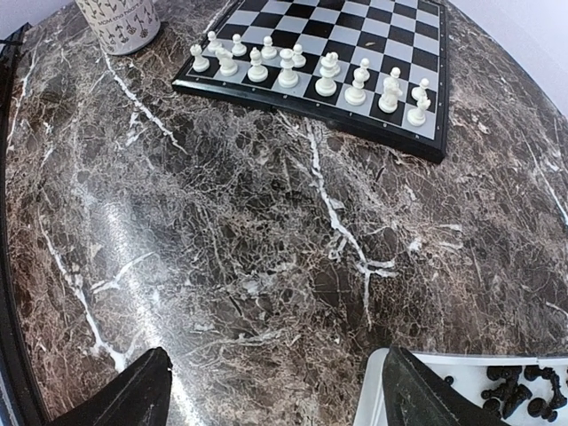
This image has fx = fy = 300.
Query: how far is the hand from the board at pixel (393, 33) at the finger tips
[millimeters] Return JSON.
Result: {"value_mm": 364}
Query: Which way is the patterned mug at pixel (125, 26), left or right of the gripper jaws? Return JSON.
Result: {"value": "left"}
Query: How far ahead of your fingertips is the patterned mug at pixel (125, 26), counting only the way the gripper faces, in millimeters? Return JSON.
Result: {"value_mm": 297}
